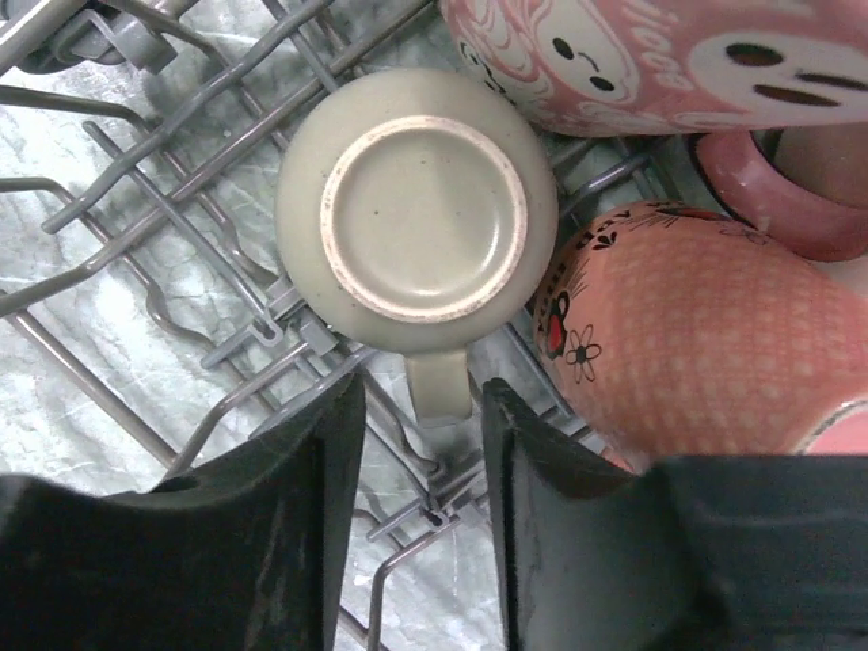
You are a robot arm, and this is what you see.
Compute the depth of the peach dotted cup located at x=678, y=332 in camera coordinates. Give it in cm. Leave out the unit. 10.6
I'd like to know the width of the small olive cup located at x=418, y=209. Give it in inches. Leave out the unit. 2.3
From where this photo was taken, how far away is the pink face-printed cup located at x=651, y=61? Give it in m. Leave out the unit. 0.068
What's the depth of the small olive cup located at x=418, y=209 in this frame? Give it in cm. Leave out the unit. 10.2
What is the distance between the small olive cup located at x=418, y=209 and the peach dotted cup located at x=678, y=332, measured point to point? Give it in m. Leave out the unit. 0.057
